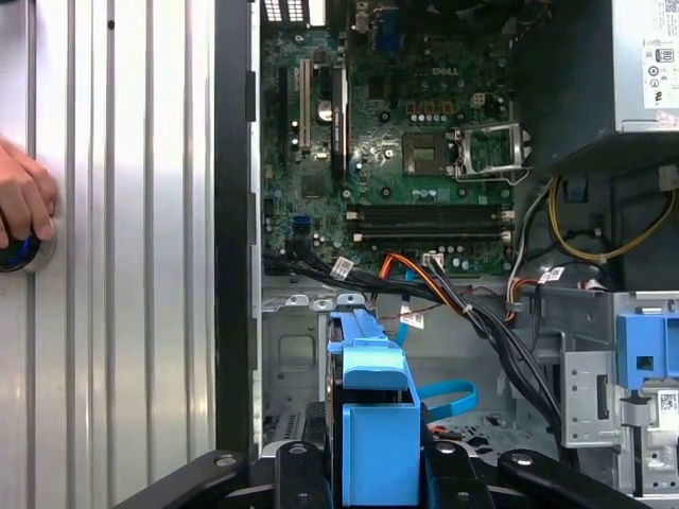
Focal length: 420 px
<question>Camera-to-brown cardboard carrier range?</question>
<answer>brown cardboard carrier not found</answer>
<question>Where in the image can you see a blue carrier?</question>
<answer>(371,425)</answer>
